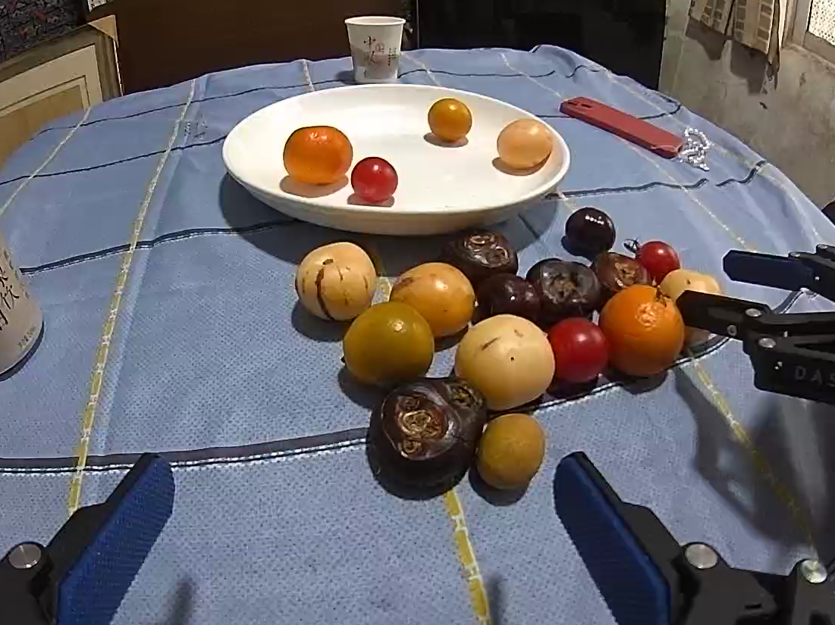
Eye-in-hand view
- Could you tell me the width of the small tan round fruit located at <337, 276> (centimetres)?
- 3.8 cm
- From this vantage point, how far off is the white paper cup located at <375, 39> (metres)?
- 0.472 m
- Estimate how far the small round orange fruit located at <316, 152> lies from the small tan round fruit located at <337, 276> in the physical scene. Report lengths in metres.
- 0.120 m
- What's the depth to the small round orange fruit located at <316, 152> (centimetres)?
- 28.9 cm
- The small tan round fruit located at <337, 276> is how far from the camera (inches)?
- 8.4 in
